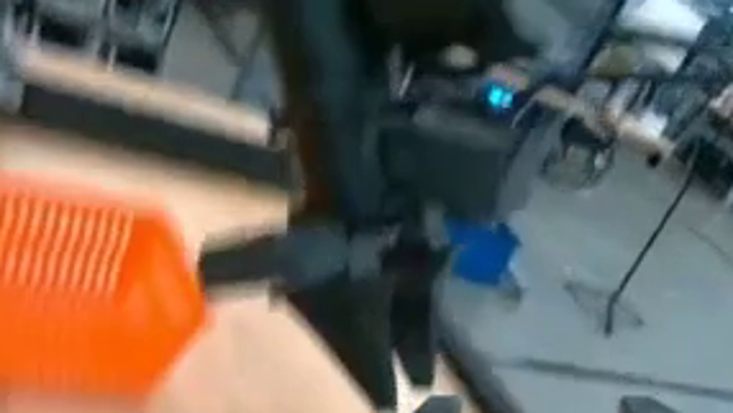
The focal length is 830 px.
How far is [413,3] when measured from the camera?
34.6cm

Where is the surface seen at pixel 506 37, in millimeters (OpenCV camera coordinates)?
(57, -68, 340)

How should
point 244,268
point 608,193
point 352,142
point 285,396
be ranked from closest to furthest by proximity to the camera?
point 244,268 → point 352,142 → point 285,396 → point 608,193

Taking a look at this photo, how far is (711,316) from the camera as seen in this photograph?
4.107 m

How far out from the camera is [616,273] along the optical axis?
4086 mm

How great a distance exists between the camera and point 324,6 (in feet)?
1.215

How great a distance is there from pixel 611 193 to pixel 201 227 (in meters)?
4.961

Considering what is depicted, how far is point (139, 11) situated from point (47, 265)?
1.868 metres

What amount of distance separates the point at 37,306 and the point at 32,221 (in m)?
0.104

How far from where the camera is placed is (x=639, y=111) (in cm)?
318.7

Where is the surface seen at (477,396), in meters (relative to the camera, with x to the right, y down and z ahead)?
(0.079, 0.134, 0.573)

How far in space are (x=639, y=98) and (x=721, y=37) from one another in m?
2.135

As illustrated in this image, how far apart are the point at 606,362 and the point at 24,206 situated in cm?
284.1

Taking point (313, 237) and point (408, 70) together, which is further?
point (408, 70)

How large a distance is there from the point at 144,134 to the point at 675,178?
510.4 centimetres

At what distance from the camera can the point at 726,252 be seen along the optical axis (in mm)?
5055

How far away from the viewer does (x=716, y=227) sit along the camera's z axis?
5.105 m

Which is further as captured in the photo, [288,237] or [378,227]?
[378,227]

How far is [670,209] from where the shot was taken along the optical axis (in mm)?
5097

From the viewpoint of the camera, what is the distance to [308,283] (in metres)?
0.324

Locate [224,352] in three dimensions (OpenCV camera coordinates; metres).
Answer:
(-0.084, 0.089, 0.507)

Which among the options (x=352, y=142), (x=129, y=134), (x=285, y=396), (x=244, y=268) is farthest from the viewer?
(x=129, y=134)

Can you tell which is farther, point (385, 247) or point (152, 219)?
point (152, 219)
